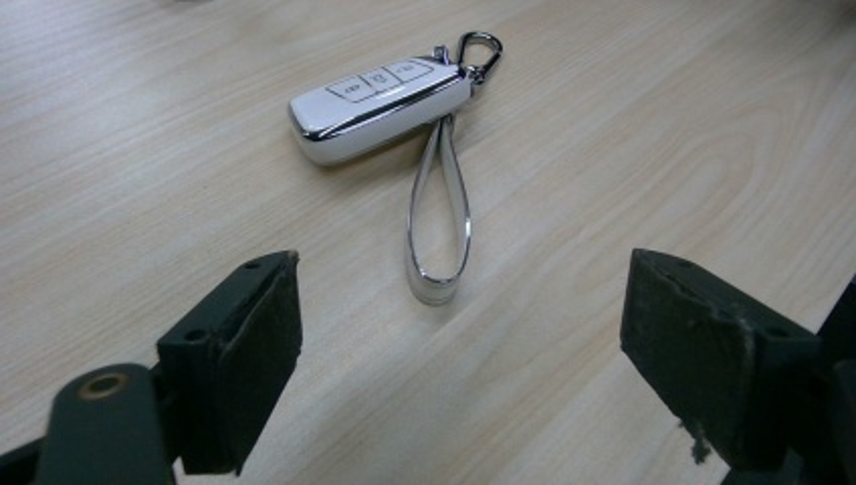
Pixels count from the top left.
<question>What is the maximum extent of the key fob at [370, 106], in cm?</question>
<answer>Roughly 7 cm</answer>
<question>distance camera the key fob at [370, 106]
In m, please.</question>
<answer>Roughly 0.16 m</answer>
